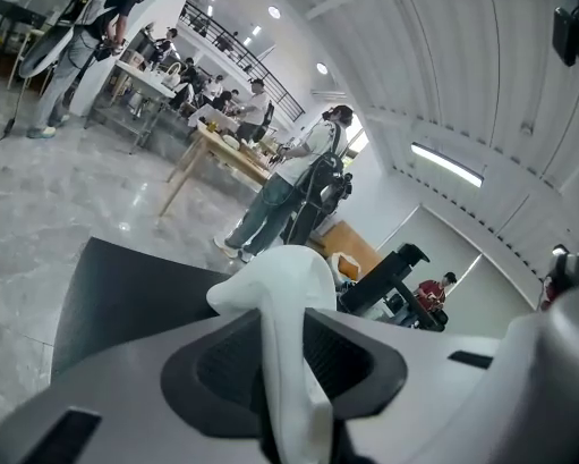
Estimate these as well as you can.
* **farthest of the surface at [231, 258] and the surface at [409, 118]:** The surface at [409, 118].
* **farthest of the surface at [420, 191] and the surface at [297, 82]:** The surface at [297, 82].
* **farthest of the surface at [148, 83] and the surface at [359, 213]:** The surface at [359, 213].
